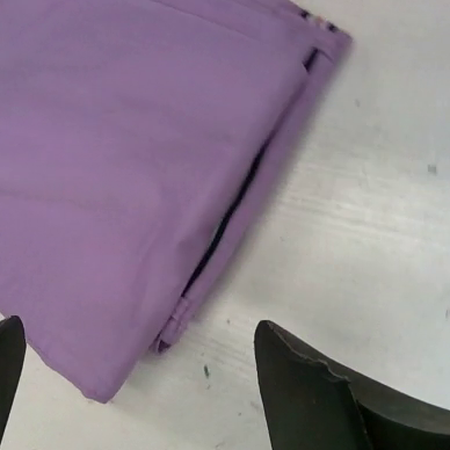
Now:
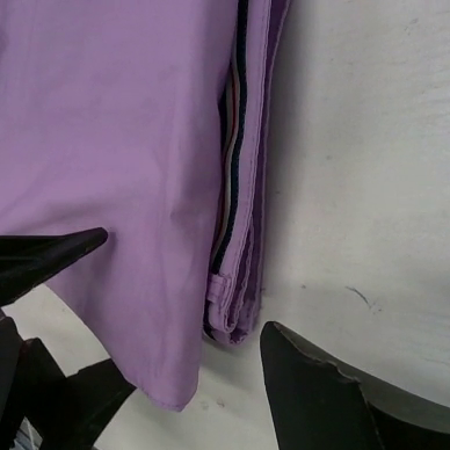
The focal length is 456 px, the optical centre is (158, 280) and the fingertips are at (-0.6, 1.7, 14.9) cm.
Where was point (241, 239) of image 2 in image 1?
[213, 277]
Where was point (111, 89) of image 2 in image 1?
[136, 110]
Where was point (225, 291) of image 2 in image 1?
[186, 313]
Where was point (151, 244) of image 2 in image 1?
[128, 255]
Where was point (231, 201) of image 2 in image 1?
[210, 245]
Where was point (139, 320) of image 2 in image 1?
[89, 315]
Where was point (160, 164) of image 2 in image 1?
[170, 200]
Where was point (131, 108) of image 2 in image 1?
[152, 136]
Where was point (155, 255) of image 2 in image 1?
[132, 268]
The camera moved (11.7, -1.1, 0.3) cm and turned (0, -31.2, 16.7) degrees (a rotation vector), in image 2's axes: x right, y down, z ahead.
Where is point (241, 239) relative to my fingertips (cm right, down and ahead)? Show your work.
Match in image 1: (213, 277)
Lens distortion: small
Corrected for the turn = (213, 277) rotated by (0, 31.2, -16.7) degrees = (506, 213)
Disparity in x = 506 - 241 = 265 px
Pixels from centre = 506 - 158 = 348 px
Depth = (focal length · move right - pixels from centre · move ahead) / disparity = (456 · 11.7 - 348 · 0.3) / 265 = (5335.2 - 104.4) / 265 = 5230.8 / 265 = 19.7 cm
Right of the camera = (x - centre x) · depth / focal length = (241 - 158) · 19.7 / 456 = 3.6 cm
Down from the camera = (y - centre y) · depth / focal length = (239 - 280) · 19.7 / 456 = -1.8 cm
Offset = (right, down, depth) - fingertips = (3.6, -1.8, 19.7) - (-0.6, 1.7, 14.9) = (4.2, -3.5, 4.8) cm
Would the fingertips close on that exact spot? no
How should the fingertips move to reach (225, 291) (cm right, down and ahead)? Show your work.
Match in image 1: (186, 313)
Lens distortion: small
Corrected for the turn = (186, 313) rotated by (0, 31.2, -16.7) degrees = (481, 267)
Disparity in x = 481 - 225 = 256 px
Pixels from centre = 481 - 158 = 323 px
Depth = (focal length · move right - pixels from centre · move ahead) / disparity = (456 · 11.7 - 323 · 0.3) / 256 = (5335.2 - 96.9) / 256 = 5238.3 / 256 = 20.5 cm
Right of the camera = (x - centre x) · depth / focal length = (225 - 158) · 20.5 / 456 = 3.0 cm
Down from the camera = (y - centre y) · depth / focal length = (291 - 280) · 20.5 / 456 = 0.5 cm
Offset = (right, down, depth) - fingertips = (3.0, 0.5, 20.5) - (-0.6, 1.7, 14.9) = (3.6, -1.2, 5.6) cm
Would the fingertips close on that exact spot? no
